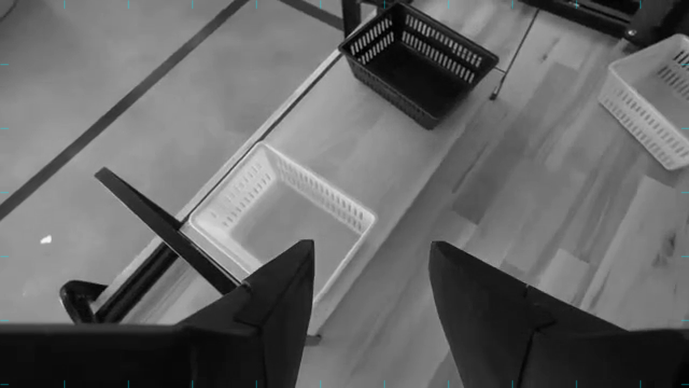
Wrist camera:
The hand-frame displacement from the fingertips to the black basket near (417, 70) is 83 millimetres right, 56 millimetres up and 406 millimetres forward.
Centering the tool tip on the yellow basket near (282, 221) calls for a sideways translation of 83 millimetres left.
